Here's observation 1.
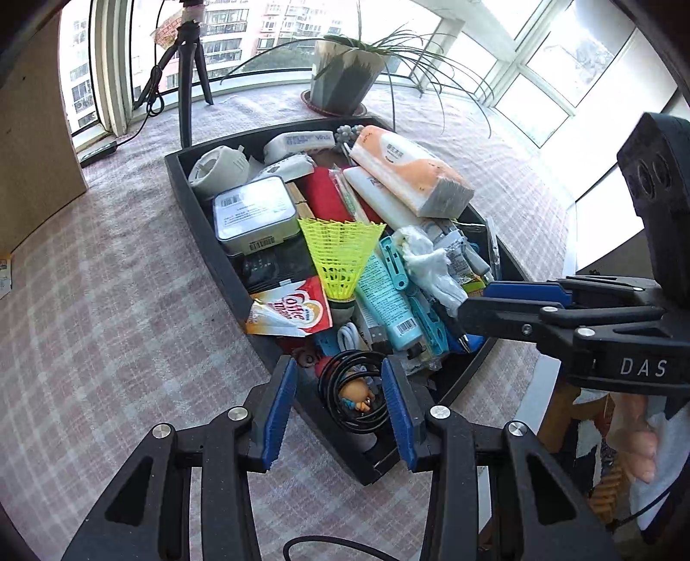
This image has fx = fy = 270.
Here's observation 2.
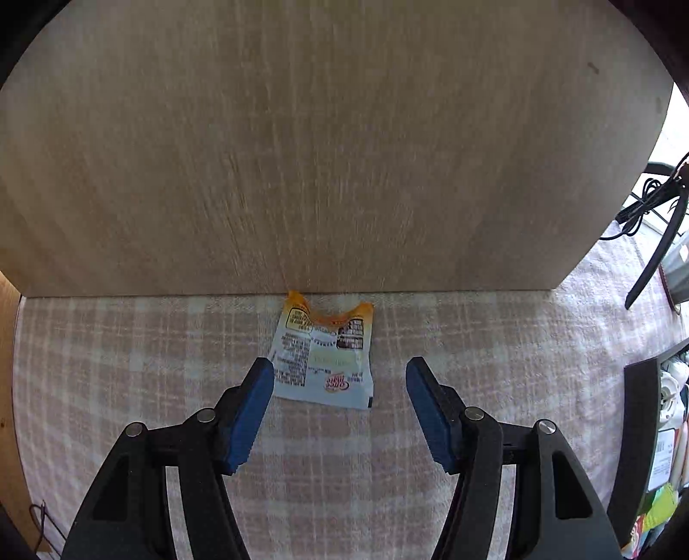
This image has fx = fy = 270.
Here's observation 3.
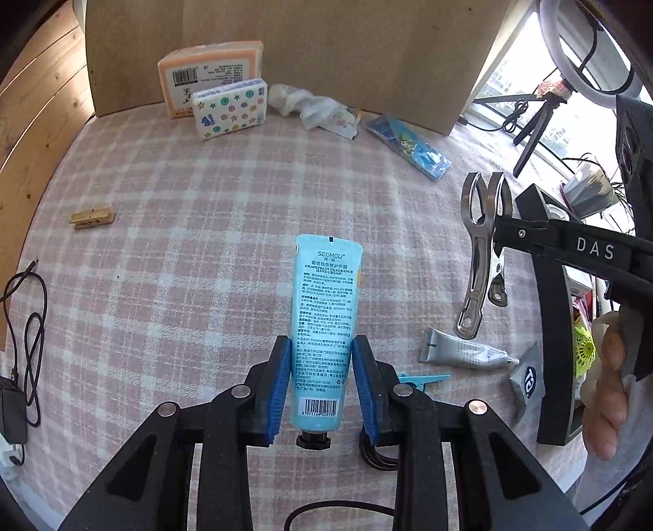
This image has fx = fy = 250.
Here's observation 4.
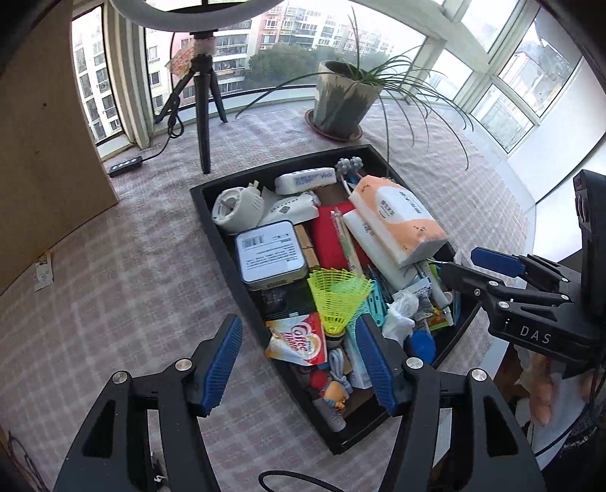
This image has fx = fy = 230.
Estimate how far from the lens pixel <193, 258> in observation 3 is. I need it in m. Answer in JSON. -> {"value_m": 0.171}
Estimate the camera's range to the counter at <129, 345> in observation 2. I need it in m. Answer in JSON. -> {"value_m": 0.130}
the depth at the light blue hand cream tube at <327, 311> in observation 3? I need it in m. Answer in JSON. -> {"value_m": 0.112}
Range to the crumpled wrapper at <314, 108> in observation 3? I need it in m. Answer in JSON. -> {"value_m": 0.225}
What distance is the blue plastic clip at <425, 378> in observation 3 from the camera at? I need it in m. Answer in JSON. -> {"value_m": 0.162}
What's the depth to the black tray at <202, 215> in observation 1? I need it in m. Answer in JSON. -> {"value_m": 0.191}
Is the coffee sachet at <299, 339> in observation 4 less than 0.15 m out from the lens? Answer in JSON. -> {"value": false}
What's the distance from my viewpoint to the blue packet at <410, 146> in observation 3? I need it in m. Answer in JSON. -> {"value_m": 0.254}
